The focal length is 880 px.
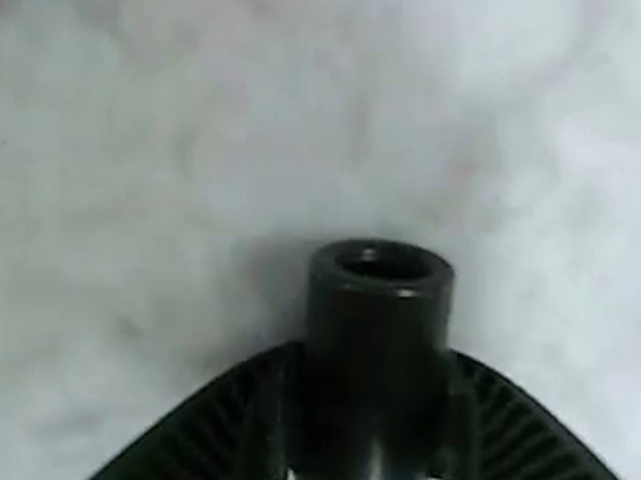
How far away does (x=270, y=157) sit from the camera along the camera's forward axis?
111 mm

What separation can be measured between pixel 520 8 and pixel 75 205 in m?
0.060

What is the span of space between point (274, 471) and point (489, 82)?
0.179 feet

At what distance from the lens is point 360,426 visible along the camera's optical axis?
10.9 cm

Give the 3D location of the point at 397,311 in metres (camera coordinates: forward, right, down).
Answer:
(0.103, 0.009, 0.008)

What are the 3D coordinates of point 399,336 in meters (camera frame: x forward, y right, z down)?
(0.104, 0.009, 0.011)

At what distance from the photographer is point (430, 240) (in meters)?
0.114

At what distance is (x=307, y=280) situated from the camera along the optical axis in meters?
0.116

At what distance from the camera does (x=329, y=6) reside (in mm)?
105

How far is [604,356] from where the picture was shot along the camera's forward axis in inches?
4.63

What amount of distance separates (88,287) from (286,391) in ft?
0.096

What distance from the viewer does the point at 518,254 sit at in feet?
0.373

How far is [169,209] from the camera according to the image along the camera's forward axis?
0.372ft

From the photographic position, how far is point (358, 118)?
109mm

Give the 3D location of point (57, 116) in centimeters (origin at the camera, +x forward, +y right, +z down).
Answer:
(11.1, -3.2, -1.5)

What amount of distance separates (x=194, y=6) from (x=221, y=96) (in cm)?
1.1

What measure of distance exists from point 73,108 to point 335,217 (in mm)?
35

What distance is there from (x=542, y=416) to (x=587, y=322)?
17 millimetres
